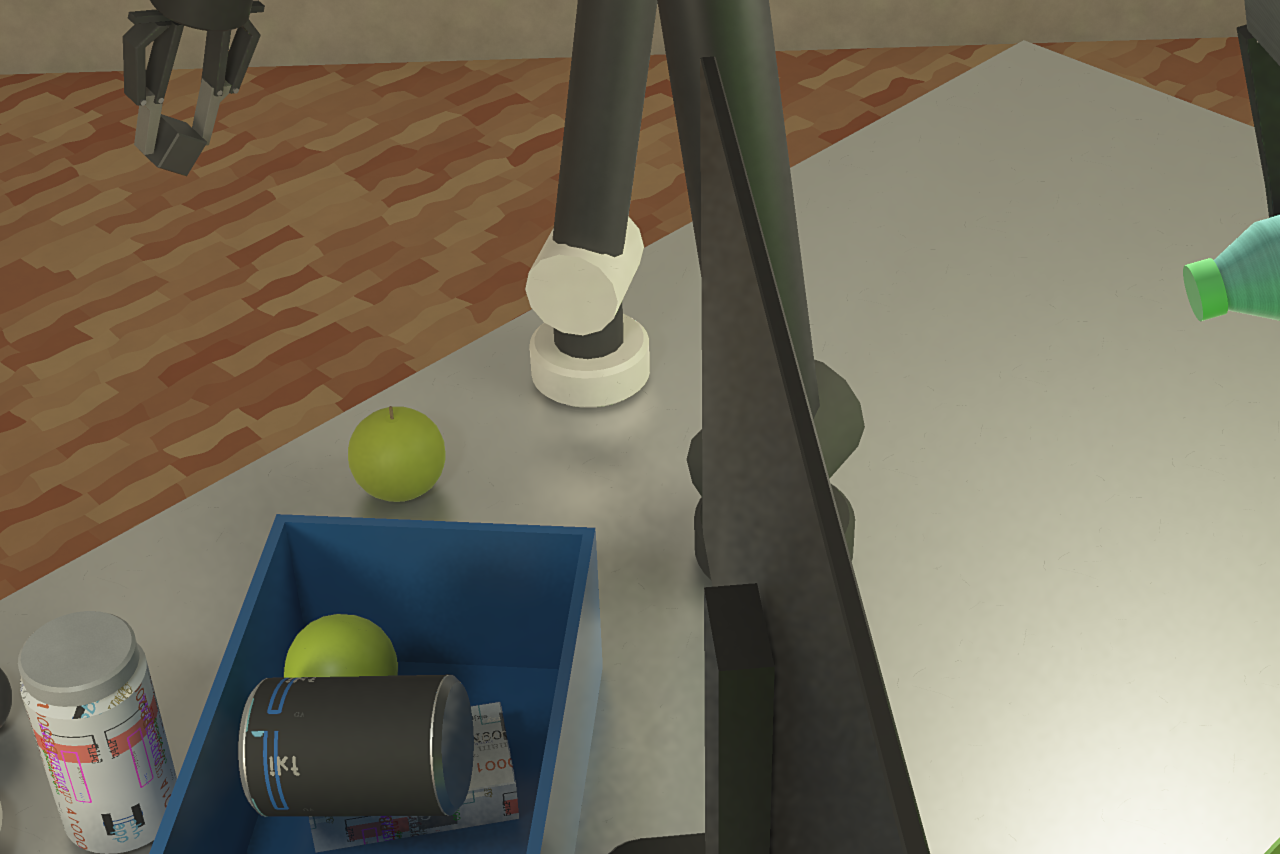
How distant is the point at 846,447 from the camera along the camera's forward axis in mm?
1254

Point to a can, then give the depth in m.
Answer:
(357, 746), 0.979 m

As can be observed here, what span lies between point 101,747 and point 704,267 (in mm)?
431

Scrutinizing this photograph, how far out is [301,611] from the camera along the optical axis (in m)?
1.220

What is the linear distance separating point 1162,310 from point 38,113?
2.366 meters

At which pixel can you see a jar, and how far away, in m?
(98, 730), 1.054 m

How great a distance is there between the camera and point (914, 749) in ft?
3.845

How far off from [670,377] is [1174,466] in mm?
386

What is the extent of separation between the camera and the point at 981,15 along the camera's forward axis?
11.194 feet

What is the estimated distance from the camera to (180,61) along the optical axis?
135.42 inches

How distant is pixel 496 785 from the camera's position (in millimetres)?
1110

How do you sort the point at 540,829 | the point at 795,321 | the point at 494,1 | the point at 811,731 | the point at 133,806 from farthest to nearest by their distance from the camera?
the point at 494,1 → the point at 795,321 → the point at 133,806 → the point at 540,829 → the point at 811,731

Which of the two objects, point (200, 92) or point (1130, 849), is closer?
point (1130, 849)

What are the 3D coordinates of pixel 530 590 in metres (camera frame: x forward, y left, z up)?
(1.189, 0.069, -0.103)

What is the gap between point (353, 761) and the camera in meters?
0.979

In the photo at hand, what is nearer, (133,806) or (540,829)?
(540,829)

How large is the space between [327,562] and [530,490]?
0.225m

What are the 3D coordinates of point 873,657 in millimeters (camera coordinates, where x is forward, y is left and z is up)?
(629, -78, -77)

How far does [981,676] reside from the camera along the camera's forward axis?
122.0cm
